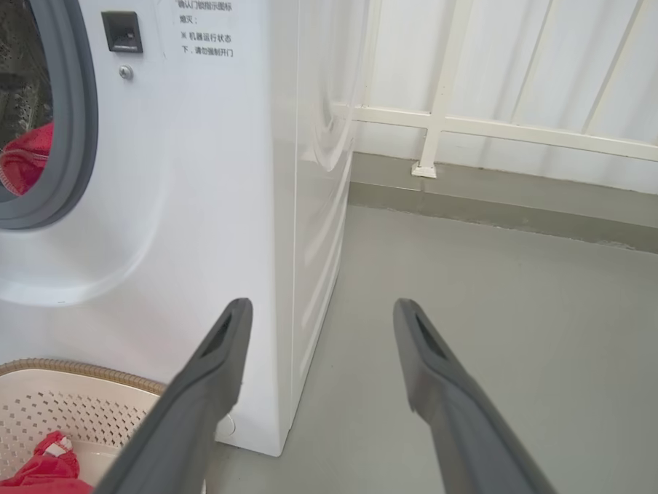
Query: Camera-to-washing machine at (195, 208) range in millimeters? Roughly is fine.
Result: 243
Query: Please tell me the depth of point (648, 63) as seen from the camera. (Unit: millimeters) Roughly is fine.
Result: 925
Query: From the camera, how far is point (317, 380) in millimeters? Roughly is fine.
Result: 544
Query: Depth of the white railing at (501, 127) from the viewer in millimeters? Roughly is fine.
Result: 1020
